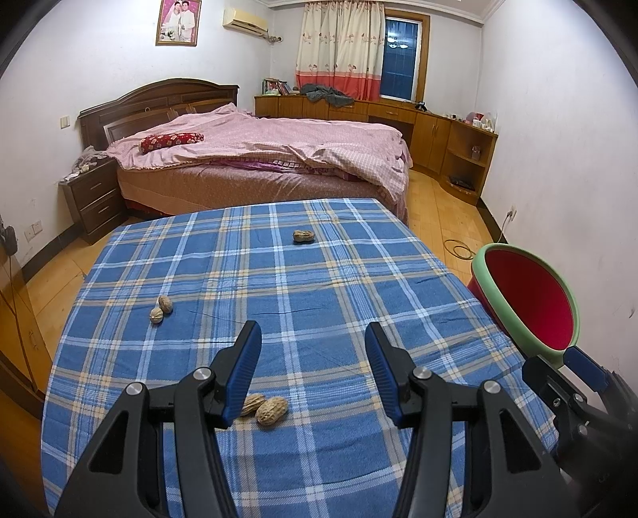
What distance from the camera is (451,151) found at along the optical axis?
213.4cm

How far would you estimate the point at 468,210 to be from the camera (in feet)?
6.49

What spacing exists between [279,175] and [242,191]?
0.18 m

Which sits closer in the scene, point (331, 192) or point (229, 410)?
point (229, 410)

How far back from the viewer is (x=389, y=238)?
38.9 centimetres

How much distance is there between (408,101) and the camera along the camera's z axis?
105.55 inches

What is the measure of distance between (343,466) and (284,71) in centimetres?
418.9

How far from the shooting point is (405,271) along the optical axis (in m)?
0.32

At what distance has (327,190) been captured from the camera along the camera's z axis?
0.88 m

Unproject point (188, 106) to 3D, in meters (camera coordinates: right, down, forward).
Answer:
(-1.308, -1.620, 1.894)

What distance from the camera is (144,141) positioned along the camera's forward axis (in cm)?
120.4

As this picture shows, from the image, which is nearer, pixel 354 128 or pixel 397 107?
pixel 354 128

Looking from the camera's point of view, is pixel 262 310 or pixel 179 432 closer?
pixel 179 432

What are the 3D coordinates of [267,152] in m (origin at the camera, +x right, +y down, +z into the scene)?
(-0.204, -0.472, 0.956)

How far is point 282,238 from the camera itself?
370mm

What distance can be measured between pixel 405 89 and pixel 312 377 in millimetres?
3713

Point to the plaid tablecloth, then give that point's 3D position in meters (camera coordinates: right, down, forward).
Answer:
(319, 286), at (0.004, 0.027, 0.291)

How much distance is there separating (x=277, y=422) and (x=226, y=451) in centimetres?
5.0
